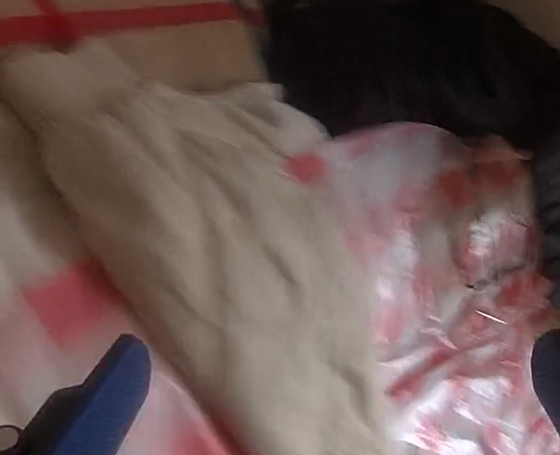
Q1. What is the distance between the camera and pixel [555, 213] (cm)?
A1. 86.8 cm.

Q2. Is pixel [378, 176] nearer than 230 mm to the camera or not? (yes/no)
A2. No

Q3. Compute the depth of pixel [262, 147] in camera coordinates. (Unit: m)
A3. It's about 0.313 m away.

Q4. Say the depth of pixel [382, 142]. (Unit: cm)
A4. I'd estimate 48.9 cm.

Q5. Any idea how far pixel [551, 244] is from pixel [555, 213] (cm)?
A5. They're about 6.6 cm apart.

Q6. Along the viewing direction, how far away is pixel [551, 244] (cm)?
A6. Depth: 87.7 cm.

